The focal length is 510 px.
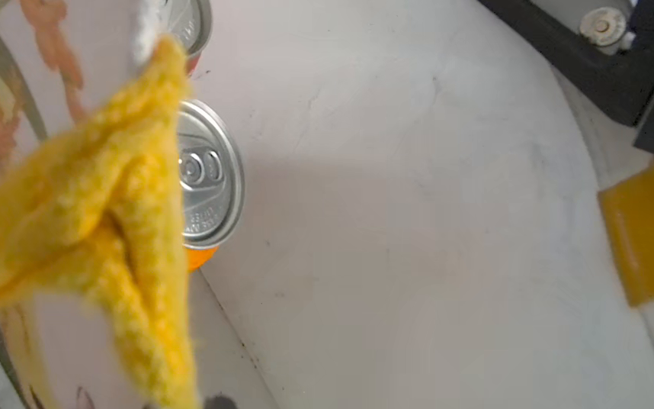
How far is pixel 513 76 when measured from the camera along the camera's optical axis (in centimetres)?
24.1

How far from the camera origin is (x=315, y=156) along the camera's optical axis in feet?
0.905

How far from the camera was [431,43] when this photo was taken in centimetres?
24.2

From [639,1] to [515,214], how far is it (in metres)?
0.097

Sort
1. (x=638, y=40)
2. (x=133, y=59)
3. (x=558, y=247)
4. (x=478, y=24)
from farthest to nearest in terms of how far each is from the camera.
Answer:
(x=558, y=247) → (x=478, y=24) → (x=638, y=40) → (x=133, y=59)

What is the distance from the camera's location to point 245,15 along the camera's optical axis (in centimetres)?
24.3

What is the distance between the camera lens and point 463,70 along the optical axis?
24.5 centimetres

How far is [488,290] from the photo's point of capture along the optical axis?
270 millimetres

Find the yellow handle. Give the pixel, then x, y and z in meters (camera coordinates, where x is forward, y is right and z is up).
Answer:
(68, 229), at (0.070, -0.038, -0.004)

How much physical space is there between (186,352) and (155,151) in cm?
2.9

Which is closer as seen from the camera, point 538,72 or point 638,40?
point 638,40

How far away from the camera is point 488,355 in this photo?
0.274 metres

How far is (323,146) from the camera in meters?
0.273

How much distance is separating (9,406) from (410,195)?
0.679ft

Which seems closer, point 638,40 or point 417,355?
point 638,40

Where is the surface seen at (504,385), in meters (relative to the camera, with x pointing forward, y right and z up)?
(0.271, 0.072, -0.073)

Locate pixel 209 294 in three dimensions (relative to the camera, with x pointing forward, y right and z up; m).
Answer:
(0.305, -0.070, -0.050)

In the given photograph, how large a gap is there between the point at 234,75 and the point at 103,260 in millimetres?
200
